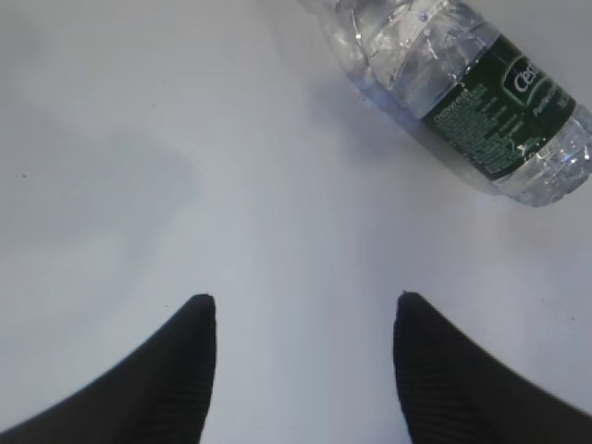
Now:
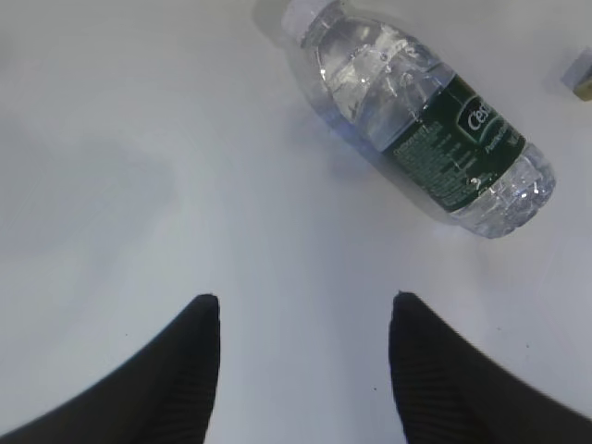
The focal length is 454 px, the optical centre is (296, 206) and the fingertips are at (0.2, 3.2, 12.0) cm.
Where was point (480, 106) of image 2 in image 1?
[527, 67]
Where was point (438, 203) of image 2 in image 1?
[481, 171]
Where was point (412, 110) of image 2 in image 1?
[454, 73]
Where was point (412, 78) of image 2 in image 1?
[453, 39]
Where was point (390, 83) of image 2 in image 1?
[431, 45]
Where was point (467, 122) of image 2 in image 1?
[513, 84]
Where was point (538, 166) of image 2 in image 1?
[589, 128]
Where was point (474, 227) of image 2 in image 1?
[518, 195]
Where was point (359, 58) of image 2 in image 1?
[397, 20]
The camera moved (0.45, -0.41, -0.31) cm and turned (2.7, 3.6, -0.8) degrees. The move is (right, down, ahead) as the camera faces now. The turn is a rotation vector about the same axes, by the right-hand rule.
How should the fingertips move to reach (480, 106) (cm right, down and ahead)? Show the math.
In image 1: (527, 67)
Lens distortion: small
Corrected for the turn = (527, 67) rotated by (-2.7, -3.6, 0.8) degrees = (491, 97)
Disparity in x = 491 - 480 = 11 px
Pixels from centre = 491 - 296 = 195 px
Depth = (focal length · move right - pixels from centre · move ahead) / disparity = (454 · 0.45 - 195 · (-0.31)) / 11 = (204.3 - (-60.45)) / 11 = 264.75 / 11 = 24.1 cm
Right of the camera ≈ 9.6 cm
Down from the camera ≈ -5.2 cm
Offset = (right, down, depth) - fingertips = (9.6, -5.2, 24.1) - (0.2, 3.2, 12.0) = (9.4, -8.4, 12.1) cm
Between the fingers? no
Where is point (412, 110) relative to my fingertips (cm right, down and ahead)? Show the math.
In image 1: (454, 73)
Lens distortion: small, but the parallax is too slight for a reliable depth
Depth ≈ 24.3 cm
Right of the camera = (x - centre x) · depth / focal length = (412 - 296) · 24.3 / 454 = 6.2 cm
Down from the camera = (y - centre y) · depth / focal length = (110 - 206) · 24.3 / 454 = -5.1 cm
Offset = (right, down, depth) - fingertips = (6.2, -5.1, 24.3) - (0.2, 3.2, 12.0) = (6.0, -8.3, 12.3) cm
Between the fingers? no
